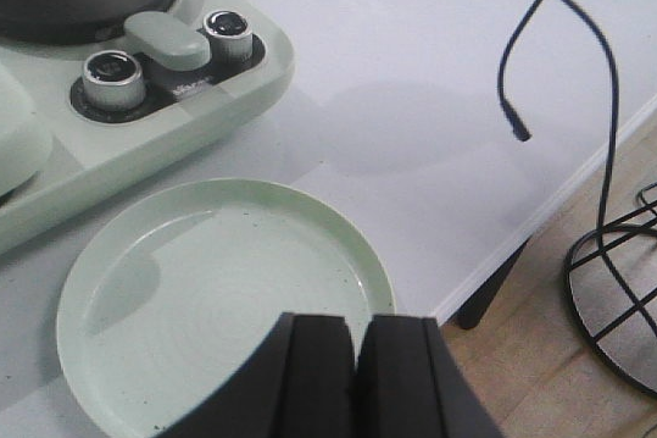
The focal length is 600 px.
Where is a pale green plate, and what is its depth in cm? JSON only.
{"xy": [185, 280], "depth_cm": 36.2}
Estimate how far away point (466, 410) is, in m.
0.085
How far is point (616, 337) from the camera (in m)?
1.341
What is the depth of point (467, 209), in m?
0.449
